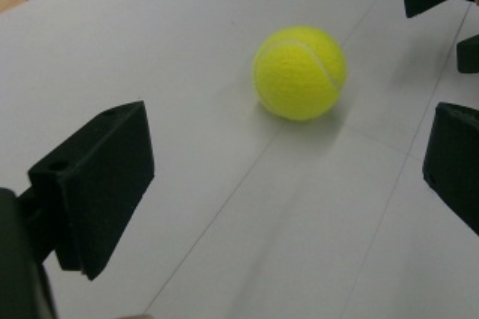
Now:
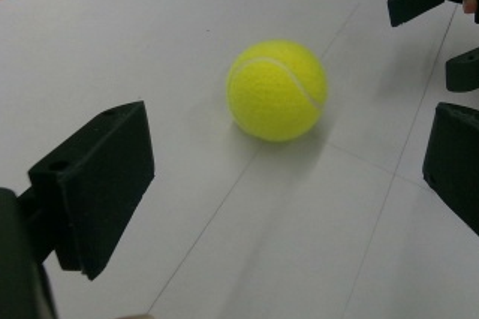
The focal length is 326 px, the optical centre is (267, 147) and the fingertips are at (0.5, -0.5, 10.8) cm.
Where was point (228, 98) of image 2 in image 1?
[254, 78]
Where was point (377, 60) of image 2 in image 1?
[393, 52]
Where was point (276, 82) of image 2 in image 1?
[300, 62]
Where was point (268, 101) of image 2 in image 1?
[293, 79]
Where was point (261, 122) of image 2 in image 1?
[285, 99]
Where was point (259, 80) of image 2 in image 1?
[285, 60]
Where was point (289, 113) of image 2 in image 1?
[311, 91]
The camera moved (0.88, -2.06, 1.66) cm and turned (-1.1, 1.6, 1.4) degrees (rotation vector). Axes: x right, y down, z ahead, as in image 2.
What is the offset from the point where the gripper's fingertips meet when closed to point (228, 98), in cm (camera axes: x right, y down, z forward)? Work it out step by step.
Same point in image 1: (254, 78)
Lens distortion: small
With the camera's turn undone = (254, 78) rotated by (1.1, -1.6, -1.4) degrees = (243, 72)
Parallax in y = 72 - 98 = -26 px
Pixels from centre = 72 - 147 = -75 px
Depth = (focal length · move down - pixels from centre · move ahead) / parallax = (326 · (-2.06) - (-75) · 1.66) / (-26) = (-671.56 - (-124.5)) / (-26) = -547.06 / (-26) = 21.0 cm
Right of the camera = (x - centre x) · depth / focal length = (228 - 267) · 21.0 / 326 = -2.5 cm
Down from the camera = (y - centre y) · depth / focal length = (98 - 147) · 21.0 / 326 = -3.2 cm
From the fingertips = (right, down, depth) - fingertips = (-2.5, -3.2, 21.0) - (0.5, -0.5, 10.8) = (-3.0, -2.7, 10.2) cm
If I closed now, would that point be between the fingertips? no
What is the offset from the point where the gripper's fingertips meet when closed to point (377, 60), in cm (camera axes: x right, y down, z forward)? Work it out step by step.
Same point in image 1: (393, 52)
Lens distortion: small
With the camera's turn undone = (393, 52) rotated by (1.1, -1.6, -1.4) degrees = (381, 43)
Parallax in y = 43 - 60 = -17 px
Pixels from centre = 43 - 147 = -104 px
Depth = (focal length · move down - pixels from centre · move ahead) / parallax = (326 · (-2.06) - (-104) · 1.66) / (-17) = (-671.56 - (-172.64)) / (-17) = -498.92 / (-17) = 29.3 cm
Right of the camera = (x - centre x) · depth / focal length = (377 - 267) · 29.3 / 326 = 9.9 cm
Down from the camera = (y - centre y) · depth / focal length = (60 - 147) · 29.3 / 326 = -7.8 cm
From the fingertips = (right, down, depth) - fingertips = (9.9, -7.8, 29.3) - (0.5, -0.5, 10.8) = (9.4, -7.3, 18.5) cm
If I closed now, would that point be between the fingertips? no
